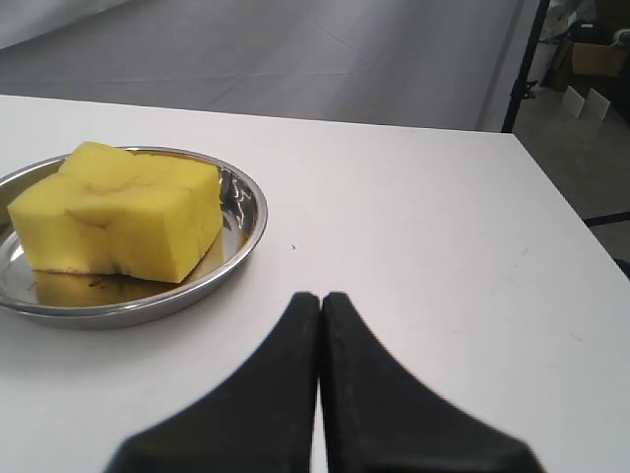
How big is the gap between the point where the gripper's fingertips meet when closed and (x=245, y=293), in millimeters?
259

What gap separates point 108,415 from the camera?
28.0 centimetres

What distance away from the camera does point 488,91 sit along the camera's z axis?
3.524 ft

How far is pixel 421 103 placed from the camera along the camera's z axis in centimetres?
107.2

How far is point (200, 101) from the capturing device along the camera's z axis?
107.2 cm

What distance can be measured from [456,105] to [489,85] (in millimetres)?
80

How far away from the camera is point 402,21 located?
98.0 centimetres

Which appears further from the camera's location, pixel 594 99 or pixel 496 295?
pixel 594 99

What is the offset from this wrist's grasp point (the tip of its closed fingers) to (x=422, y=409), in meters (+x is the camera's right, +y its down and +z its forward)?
(0.013, -0.007, -0.053)

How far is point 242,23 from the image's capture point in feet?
3.233

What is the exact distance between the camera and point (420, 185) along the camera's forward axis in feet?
1.779

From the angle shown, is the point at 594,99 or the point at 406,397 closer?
the point at 406,397

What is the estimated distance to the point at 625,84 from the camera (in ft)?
9.128

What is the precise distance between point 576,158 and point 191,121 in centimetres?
224.6

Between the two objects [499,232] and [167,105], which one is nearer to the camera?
[499,232]

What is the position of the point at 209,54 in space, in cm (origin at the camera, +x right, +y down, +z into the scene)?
(-21.8, -33.9, 101.8)

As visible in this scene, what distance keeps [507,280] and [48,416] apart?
348 millimetres

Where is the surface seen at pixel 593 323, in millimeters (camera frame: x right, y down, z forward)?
(217, 83, 380)

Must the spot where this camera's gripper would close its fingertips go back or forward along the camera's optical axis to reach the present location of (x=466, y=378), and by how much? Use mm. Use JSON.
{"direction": "forward", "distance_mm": 204}

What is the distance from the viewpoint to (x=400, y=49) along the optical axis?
3.323ft

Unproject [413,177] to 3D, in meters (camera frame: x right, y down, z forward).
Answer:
(0.115, -0.045, 0.559)

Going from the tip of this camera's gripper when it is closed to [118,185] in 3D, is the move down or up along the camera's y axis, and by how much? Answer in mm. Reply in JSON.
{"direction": "up", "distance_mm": 57}

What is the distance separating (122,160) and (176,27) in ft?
2.271

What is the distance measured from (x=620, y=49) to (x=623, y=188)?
113.6 cm

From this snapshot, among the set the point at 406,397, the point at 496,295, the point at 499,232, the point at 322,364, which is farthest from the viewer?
the point at 499,232

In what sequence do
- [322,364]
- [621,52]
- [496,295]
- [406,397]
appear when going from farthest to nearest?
[621,52] → [496,295] → [322,364] → [406,397]

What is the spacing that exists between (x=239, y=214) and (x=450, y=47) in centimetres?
76.7
